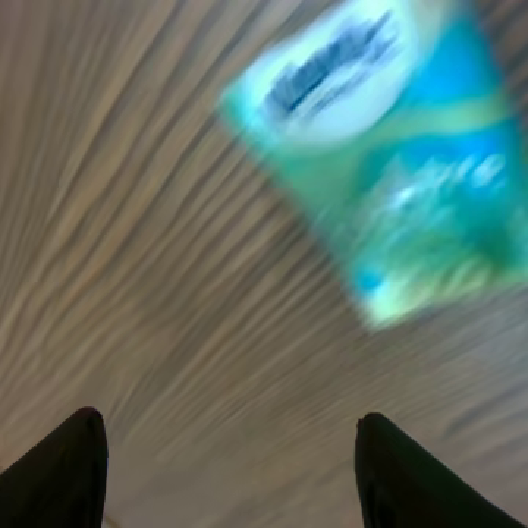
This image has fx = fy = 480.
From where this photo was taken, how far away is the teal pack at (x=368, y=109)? 9.5cm
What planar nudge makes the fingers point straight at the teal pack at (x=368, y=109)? 2.5cm right, 5.9cm up
